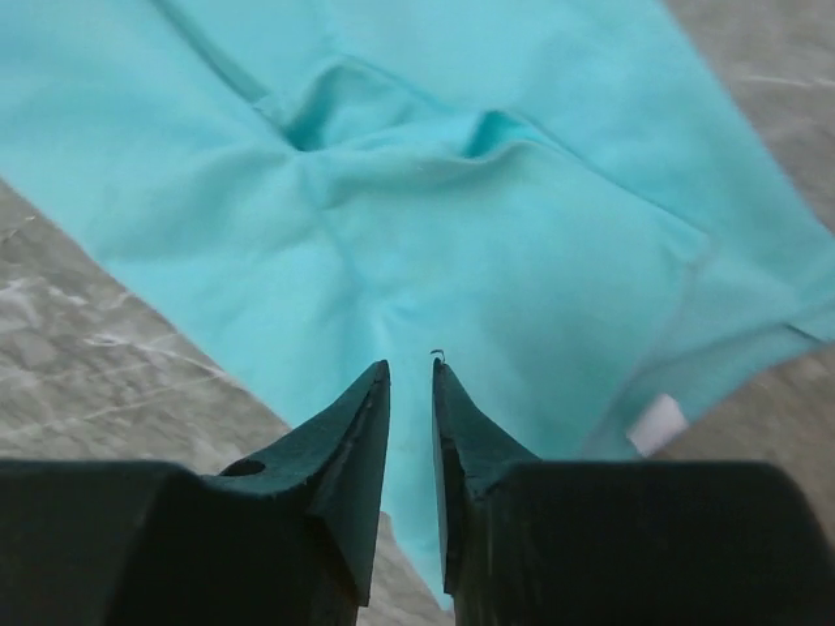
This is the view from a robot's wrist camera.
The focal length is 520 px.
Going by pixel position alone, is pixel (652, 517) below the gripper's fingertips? Yes.
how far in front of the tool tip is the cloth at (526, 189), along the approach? The cloth: 8.7cm.
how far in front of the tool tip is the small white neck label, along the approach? 2.9cm from the fingertips.
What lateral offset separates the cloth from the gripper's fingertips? Looks like 4.4cm right.
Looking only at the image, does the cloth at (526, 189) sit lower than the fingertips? No.
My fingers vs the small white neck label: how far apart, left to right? I'd say 11.2cm right.
